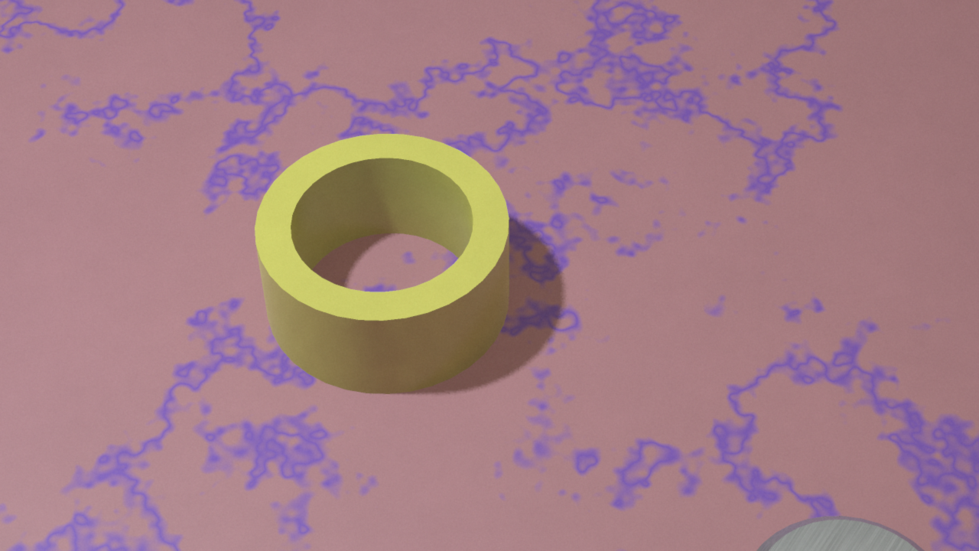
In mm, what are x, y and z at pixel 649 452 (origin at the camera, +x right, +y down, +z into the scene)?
(65, 72, 717)

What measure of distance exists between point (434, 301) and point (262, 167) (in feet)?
0.516

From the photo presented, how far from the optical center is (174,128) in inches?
33.22

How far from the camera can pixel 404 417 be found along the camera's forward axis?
730 mm

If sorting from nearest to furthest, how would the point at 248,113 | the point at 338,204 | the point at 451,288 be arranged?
the point at 451,288, the point at 338,204, the point at 248,113

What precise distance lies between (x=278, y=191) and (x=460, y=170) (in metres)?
0.078

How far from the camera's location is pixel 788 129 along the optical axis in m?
0.839

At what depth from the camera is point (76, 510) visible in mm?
702

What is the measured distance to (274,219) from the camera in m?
0.739

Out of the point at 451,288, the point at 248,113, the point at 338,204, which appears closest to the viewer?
the point at 451,288

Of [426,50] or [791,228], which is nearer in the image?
[791,228]

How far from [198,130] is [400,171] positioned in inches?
5.02

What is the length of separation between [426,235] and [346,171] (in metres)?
0.053

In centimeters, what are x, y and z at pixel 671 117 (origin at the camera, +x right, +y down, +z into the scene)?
(8.7, -7.5, 84.5)

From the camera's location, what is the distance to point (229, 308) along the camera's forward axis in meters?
0.770

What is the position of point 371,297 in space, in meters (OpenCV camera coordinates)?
(-0.047, 0.009, 0.710)

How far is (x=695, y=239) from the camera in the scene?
2.605 ft

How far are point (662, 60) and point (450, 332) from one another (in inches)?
8.80

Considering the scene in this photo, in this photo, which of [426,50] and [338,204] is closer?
[338,204]

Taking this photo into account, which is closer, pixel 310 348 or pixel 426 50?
pixel 310 348

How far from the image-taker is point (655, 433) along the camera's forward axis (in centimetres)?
72.4

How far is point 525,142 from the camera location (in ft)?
2.740

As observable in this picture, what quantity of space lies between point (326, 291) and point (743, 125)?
0.784ft
